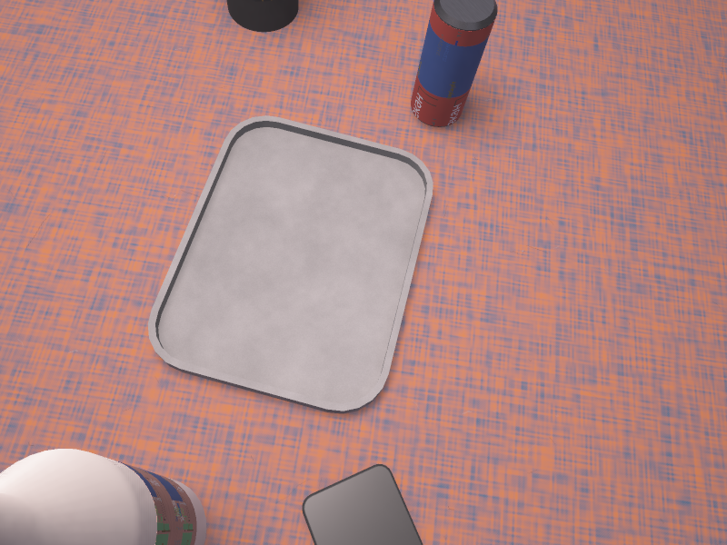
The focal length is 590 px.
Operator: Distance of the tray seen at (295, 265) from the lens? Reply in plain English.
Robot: The camera is 20.5 inches from the tray seen at (295, 265).
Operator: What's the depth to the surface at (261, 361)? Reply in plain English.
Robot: Estimated at 19.1 inches.
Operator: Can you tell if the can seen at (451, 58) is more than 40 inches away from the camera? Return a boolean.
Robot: false
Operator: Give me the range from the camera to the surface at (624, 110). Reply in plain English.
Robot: Close to 24.5 inches.
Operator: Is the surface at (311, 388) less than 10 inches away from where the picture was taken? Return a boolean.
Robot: false
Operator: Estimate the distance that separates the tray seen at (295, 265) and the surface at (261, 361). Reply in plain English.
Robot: roughly 3.5 inches
